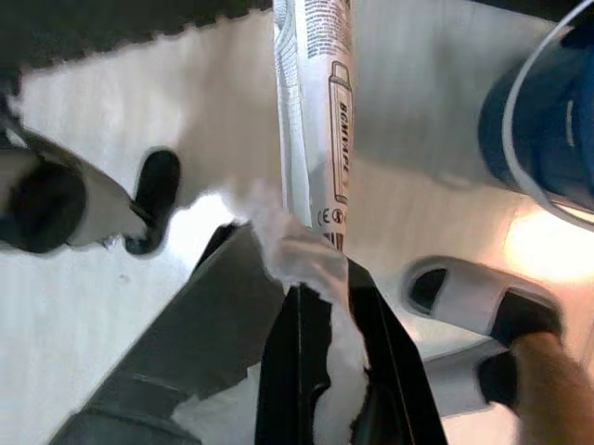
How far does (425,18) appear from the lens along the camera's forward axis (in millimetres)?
593

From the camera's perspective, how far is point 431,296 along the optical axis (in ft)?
2.056

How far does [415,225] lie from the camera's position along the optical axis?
0.633 m

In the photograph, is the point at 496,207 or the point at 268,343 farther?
the point at 496,207

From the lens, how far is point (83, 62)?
61.2 cm

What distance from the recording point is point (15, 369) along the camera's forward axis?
2.326 feet

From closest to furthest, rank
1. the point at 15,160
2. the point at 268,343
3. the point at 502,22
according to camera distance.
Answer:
the point at 268,343 → the point at 15,160 → the point at 502,22

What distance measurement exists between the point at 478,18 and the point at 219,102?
0.433 m

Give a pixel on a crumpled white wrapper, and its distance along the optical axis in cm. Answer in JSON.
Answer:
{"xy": [310, 121], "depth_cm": 12.0}

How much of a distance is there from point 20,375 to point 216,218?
490 mm

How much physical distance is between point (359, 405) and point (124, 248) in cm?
64.6

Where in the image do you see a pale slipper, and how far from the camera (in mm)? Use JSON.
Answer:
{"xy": [473, 301], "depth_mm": 598}

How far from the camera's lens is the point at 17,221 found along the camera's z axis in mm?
314

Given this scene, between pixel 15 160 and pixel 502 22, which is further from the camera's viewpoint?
pixel 502 22

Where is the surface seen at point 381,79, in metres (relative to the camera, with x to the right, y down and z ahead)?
(0.136, -0.224, 0.604)

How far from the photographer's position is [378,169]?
2.044ft

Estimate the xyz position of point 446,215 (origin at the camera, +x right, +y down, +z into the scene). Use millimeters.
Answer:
(251, -4, 629)

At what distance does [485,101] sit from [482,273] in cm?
28.2

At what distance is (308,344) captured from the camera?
72 millimetres
